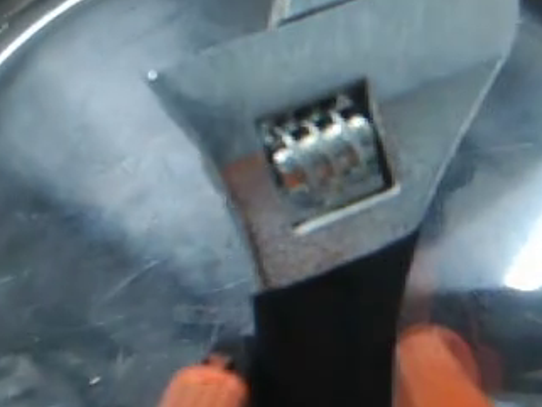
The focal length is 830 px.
<question>How far does the surface at 130,129 lie from the point of view of this shot?</question>
<answer>173 millimetres</answer>
<question>i need the depth for the surface at 4,235</question>
<answer>178 millimetres</answer>
<question>Estimate how far the surface at 130,129 lies from the surface at 443,244 in the physical scene.</question>
<answer>68 millimetres</answer>
<question>Depth to the surface at 195,198, please.</question>
<answer>171 millimetres</answer>
<question>Camera distance of the surface at 100,193?</question>
<answer>174 millimetres</answer>
